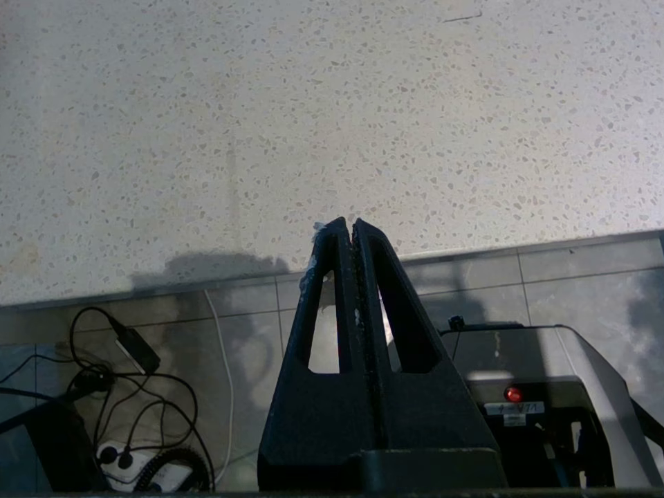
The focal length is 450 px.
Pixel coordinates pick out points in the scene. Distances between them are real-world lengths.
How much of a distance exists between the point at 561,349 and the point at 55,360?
48.67 inches

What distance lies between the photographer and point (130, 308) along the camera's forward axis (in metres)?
1.18

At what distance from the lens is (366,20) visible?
0.30 metres

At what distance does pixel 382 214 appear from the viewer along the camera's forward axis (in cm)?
28.4

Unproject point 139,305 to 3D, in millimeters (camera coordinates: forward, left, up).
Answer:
(1182, 524, -153)

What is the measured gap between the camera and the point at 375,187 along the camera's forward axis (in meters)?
0.29

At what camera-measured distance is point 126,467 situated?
1.10 meters

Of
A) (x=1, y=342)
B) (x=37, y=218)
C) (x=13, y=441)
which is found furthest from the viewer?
(x=13, y=441)

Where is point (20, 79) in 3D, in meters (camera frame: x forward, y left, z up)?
(0.297, 0.215, 0.117)

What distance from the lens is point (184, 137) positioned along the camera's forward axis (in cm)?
29.0

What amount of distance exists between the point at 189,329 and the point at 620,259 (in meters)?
1.14

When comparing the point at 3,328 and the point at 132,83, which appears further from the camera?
the point at 3,328

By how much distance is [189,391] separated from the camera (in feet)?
3.74

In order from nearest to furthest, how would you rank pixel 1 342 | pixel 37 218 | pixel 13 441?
1. pixel 37 218
2. pixel 1 342
3. pixel 13 441

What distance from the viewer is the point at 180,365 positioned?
45.29 inches

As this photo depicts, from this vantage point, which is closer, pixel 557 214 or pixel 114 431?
pixel 557 214

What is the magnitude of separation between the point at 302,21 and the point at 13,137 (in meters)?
0.21

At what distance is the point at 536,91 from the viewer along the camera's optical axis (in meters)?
0.30

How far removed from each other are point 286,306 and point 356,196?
91.7 centimetres

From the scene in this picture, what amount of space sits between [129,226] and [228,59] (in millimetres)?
129

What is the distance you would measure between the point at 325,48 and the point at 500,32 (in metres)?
0.12

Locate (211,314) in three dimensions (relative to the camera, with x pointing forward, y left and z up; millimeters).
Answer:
(1171, 321, -174)
